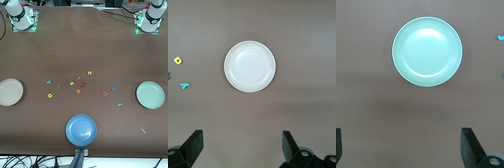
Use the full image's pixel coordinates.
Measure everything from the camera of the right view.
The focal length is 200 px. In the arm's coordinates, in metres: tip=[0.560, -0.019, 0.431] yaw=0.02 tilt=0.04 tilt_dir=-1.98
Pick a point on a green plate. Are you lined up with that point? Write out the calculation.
Green plate: at (427, 52)
Spot straight below the gripper: (413, 58)
Offset right in the image ~ 0.040 m
Offset up in the image ~ 0.018 m
Image right, in the arm's axes = (cos(yaw), sin(yaw)) = (cos(0.02), sin(0.02)) = (1.000, 0.020)
Image up, in the arm's axes = (-sin(yaw), cos(yaw)) = (-0.020, 1.000)
Move = offset right * image right + offset up * image up = 0.040 * (1.000, 0.020) + 0.018 * (-0.020, 1.000) = (0.040, 0.019) m
Goal = tip + move = (0.560, -0.019) + (0.040, 0.019) = (0.600, 0.000) m
Distance to move = sqrt(0.040**2 + 0.019**2) = 0.044 m
Lined up (within 0.02 m)? 0.044 >= 0.02, so no
